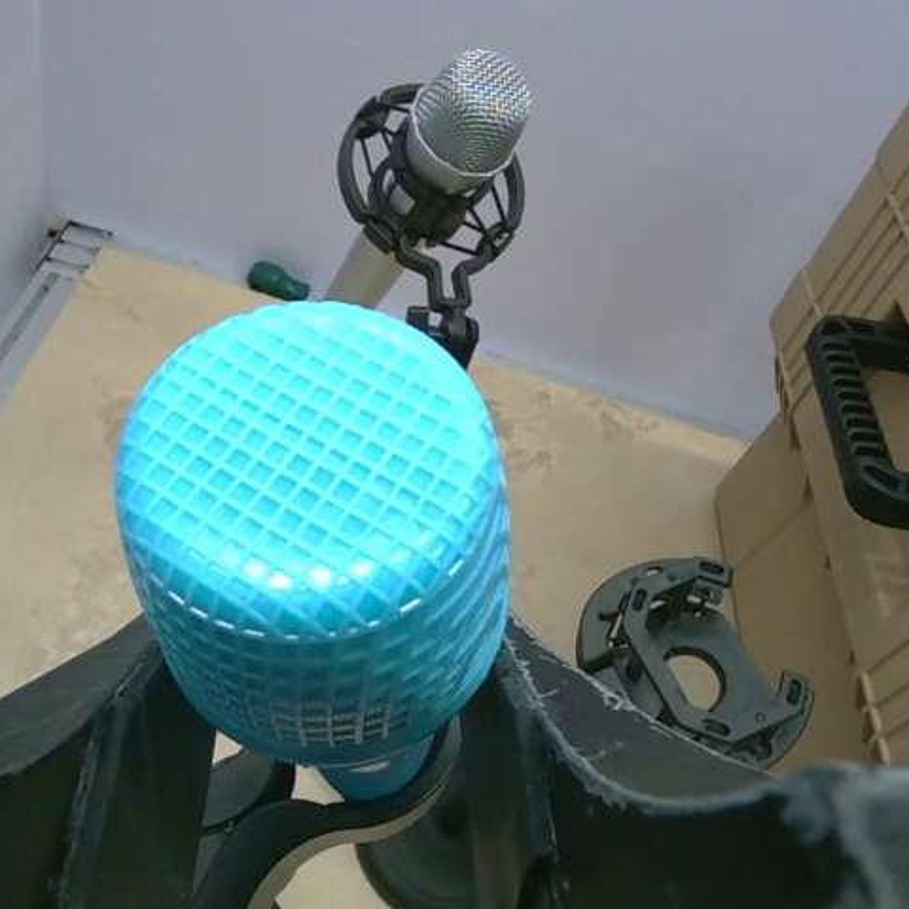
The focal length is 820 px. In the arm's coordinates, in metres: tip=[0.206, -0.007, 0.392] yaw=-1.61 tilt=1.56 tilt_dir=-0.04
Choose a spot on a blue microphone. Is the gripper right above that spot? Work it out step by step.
Blue microphone: pixel (315, 512)
Going straight down, the gripper lands: below the picture
Offset right in the picture ≈ -0.016 m
Offset up in the picture ≈ -0.037 m (measured parallel to the ground, though from here the point appears above the landing spot)
Picture right, in the arm's axes = (cos(yaw), sin(yaw)) = (cos(-1.61), sin(-1.61)) = (-0.039, -0.999)
Picture up, in the arm's axes = (-sin(yaw), cos(yaw)) = (0.999, -0.039)
Move = offset right × picture right + offset up × picture up = -0.016 × (-0.039, -0.999) + (-0.037) × (0.999, -0.039) = (-0.036, 0.017) m
Goal = tip + move = (0.206, -0.007) + (-0.036, 0.017) = (0.170, 0.010) m
Distance to move = √((-0.036)² + 0.017²) = 0.040 m
Lined up (within 0.02 m)? 0.040 ≥ 0.02, so no
